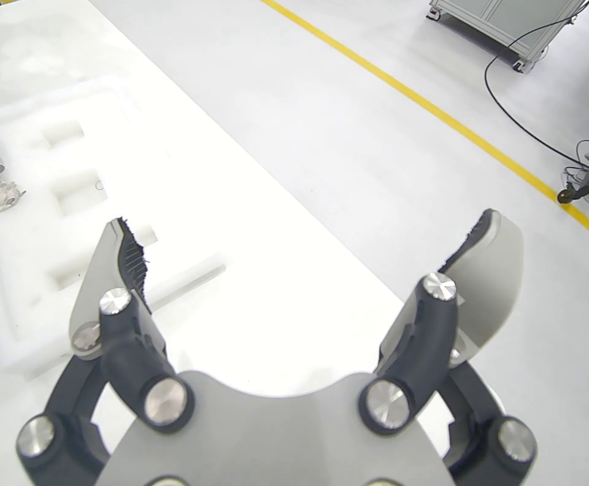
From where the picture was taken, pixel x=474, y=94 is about 180 cm away.
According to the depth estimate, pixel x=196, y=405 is 6 cm from the camera.
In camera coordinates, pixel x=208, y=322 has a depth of 30 cm.
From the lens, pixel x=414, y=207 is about 123 cm away.
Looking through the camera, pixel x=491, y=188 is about 139 cm away.
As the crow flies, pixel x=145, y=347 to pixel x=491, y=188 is 167 cm.
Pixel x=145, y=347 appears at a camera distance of 8 cm.
